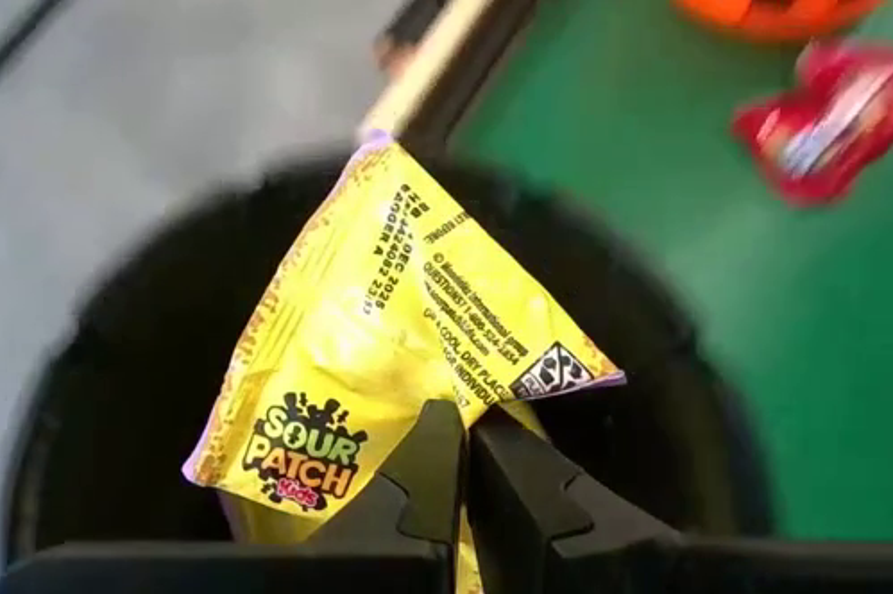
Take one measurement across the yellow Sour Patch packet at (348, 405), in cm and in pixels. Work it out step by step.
Physical size ~ 6.7 cm
Edges: (254, 500), (503, 251)
Apparent size = sqrt((503 - 254)**2 + (500 - 251)**2) = 352 px
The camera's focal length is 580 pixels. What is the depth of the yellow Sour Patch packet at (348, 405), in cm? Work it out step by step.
Depth = focal length * physical size / apparent size = 580 * 6.7 / 352 = 11.0 cm
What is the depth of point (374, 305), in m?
0.107
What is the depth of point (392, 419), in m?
0.108
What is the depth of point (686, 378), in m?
0.147
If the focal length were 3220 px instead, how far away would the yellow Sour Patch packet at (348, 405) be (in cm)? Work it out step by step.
Depth = focal length * physical size / apparent size = 3220 * 6.7 / 352 = 61.3 cm
